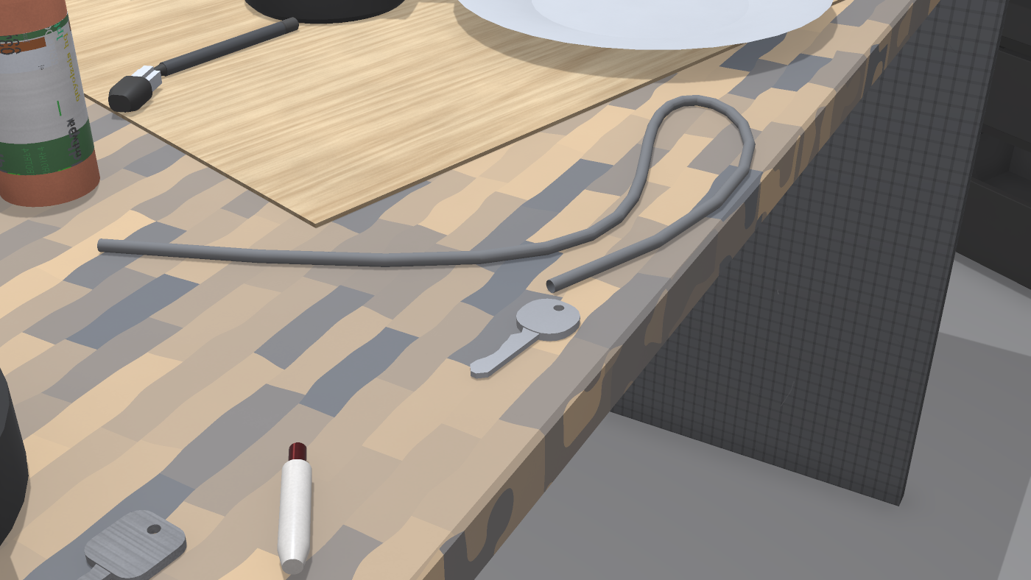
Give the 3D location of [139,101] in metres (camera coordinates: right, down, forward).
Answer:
(-0.181, -0.091, 0.607)

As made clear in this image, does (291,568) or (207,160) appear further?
(207,160)

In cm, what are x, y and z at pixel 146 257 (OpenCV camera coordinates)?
(-14.5, -1.3, 49.7)

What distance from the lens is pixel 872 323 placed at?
48.76 inches

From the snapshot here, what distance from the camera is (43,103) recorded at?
0.511 metres

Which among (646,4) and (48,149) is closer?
(48,149)

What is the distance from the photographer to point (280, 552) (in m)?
0.348

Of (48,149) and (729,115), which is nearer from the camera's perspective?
(48,149)

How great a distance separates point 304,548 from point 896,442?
104.6 cm

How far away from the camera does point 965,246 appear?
1720 mm

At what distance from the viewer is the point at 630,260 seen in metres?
0.494

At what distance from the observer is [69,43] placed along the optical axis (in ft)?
1.689

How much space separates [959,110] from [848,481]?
438mm

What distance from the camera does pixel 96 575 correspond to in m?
0.346

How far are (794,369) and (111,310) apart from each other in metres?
0.955

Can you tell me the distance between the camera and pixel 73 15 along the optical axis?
2.376 feet

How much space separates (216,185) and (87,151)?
0.180 feet

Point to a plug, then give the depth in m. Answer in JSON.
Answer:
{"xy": [294, 511], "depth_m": 0.359}
